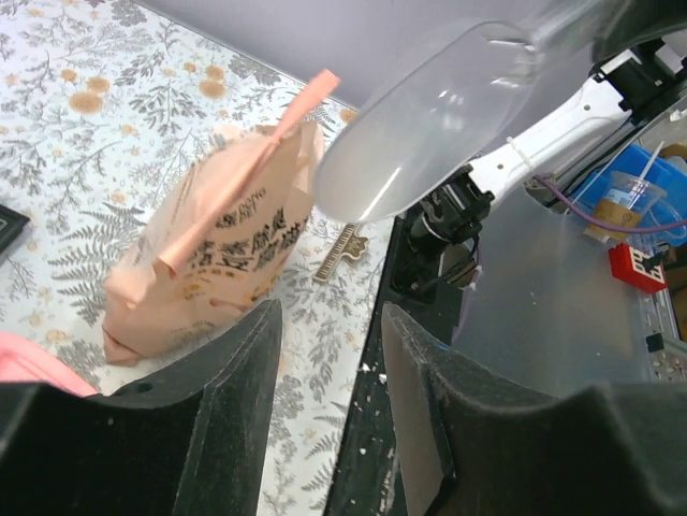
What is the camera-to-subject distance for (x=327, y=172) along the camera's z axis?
17.0cm

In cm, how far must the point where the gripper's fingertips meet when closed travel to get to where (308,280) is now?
41.1

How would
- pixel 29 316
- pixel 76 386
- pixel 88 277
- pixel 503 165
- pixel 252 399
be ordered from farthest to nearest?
pixel 503 165 → pixel 88 277 → pixel 29 316 → pixel 76 386 → pixel 252 399

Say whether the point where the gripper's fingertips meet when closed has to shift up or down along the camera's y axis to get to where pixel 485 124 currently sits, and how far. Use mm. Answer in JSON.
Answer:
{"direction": "up", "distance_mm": 81}

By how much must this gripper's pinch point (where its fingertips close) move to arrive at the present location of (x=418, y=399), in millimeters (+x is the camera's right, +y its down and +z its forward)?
(18, 9, -66)

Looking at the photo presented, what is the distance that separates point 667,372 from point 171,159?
869 mm

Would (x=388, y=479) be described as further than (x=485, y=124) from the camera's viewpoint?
Yes

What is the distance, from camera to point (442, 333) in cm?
59.2

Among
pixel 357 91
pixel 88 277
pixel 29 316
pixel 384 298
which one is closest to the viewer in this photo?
pixel 29 316

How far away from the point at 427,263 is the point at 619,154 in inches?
16.11

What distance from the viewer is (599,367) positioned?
66.7 centimetres

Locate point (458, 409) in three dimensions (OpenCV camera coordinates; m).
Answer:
(0.018, 0.022, 0.061)

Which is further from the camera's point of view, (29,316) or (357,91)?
(357,91)

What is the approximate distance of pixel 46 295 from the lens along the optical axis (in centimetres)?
44.1

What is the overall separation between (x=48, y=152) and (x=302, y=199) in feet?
1.220

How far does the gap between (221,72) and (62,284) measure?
42.7cm

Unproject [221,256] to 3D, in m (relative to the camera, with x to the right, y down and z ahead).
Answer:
(-0.090, -0.004, 0.334)

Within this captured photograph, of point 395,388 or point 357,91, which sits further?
point 357,91

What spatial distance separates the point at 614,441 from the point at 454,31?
6.89 inches

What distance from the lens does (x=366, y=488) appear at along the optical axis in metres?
0.460

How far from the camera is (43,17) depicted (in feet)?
2.029

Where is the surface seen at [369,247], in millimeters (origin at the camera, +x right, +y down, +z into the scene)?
(51, -21, 621)

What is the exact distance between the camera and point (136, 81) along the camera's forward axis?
62.1 centimetres

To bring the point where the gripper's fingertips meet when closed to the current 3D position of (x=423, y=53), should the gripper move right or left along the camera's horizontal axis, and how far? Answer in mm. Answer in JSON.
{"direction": "right", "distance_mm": 37}

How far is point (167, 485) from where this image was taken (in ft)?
0.190

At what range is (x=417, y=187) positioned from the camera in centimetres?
18.9

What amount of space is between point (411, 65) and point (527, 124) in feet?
2.272
